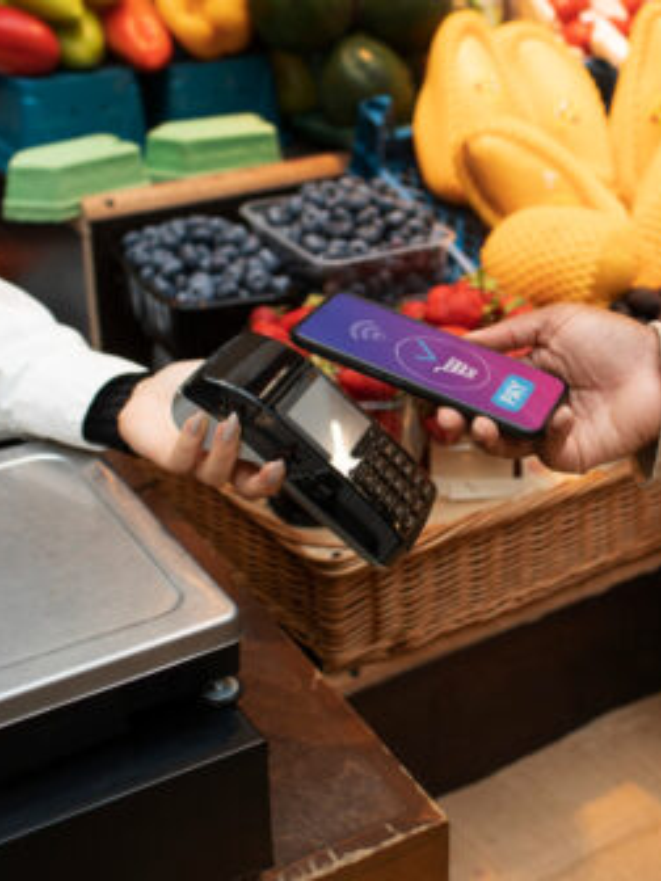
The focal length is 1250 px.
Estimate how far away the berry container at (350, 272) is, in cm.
188.5
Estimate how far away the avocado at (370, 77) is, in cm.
223.4
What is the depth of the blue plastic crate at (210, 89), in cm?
229.7
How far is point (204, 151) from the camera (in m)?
2.129
